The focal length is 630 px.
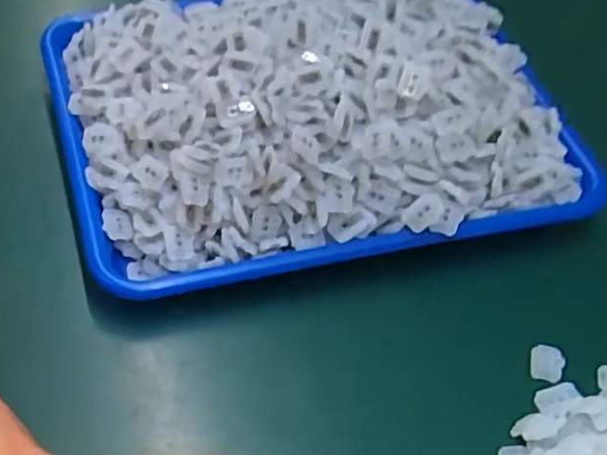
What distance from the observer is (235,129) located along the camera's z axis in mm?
372

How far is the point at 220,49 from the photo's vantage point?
1.322 ft

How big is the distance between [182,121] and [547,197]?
0.231 meters

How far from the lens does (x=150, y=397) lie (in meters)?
0.332

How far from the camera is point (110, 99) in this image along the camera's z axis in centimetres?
40.7

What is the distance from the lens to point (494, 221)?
0.417 meters

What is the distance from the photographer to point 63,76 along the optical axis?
43.7 centimetres

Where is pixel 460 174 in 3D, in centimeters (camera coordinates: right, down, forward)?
(8.8, -2.8, 41.7)

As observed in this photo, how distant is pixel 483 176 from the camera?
0.422 m

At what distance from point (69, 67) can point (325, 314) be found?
25.1 centimetres

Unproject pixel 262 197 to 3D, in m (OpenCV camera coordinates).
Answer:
(-0.027, -0.015, 0.373)

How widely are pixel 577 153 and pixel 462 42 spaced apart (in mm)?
102

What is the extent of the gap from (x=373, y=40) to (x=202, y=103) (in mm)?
116

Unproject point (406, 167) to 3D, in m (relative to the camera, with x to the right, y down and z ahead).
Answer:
(0.055, -0.032, 0.403)

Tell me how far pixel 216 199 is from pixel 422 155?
12.7 cm

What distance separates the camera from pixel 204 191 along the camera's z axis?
360mm

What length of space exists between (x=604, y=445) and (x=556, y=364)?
0.187ft

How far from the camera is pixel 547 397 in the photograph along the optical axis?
37.6 cm
